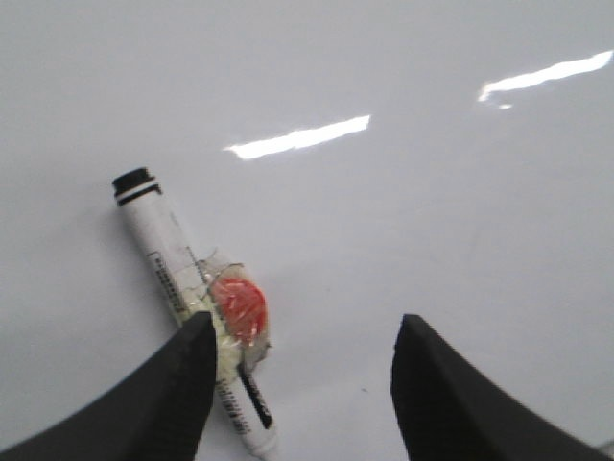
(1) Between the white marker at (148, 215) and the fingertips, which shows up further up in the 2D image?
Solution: the white marker at (148, 215)
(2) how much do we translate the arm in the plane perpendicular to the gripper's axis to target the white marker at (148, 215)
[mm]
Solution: left 54, up 13
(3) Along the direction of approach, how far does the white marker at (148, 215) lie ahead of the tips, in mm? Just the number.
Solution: 57
